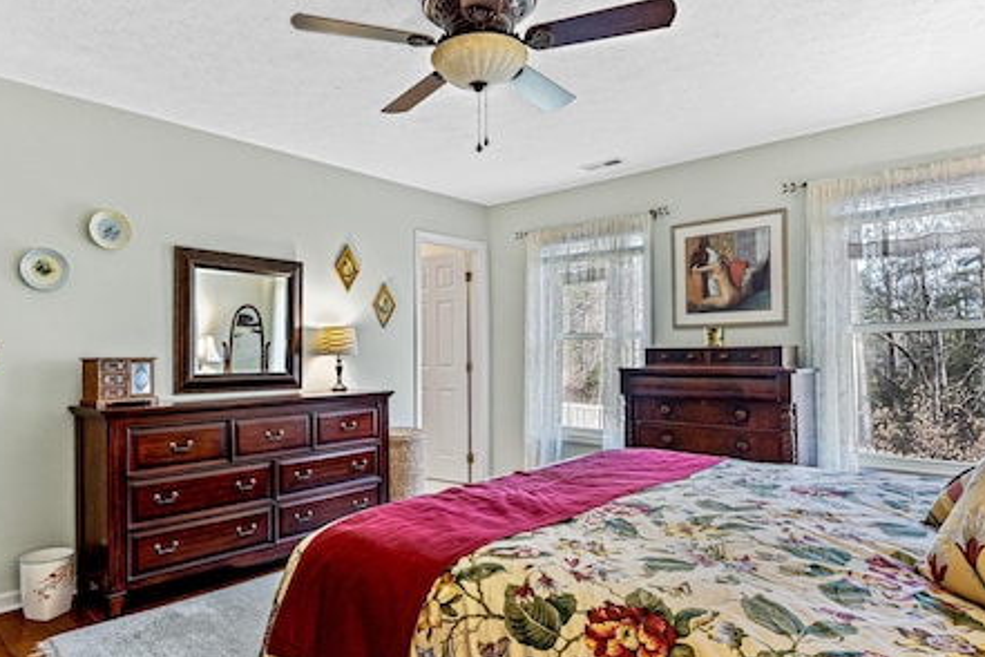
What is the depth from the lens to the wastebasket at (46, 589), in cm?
285.7
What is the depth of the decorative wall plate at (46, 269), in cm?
308.5
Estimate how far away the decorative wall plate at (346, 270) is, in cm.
446.1
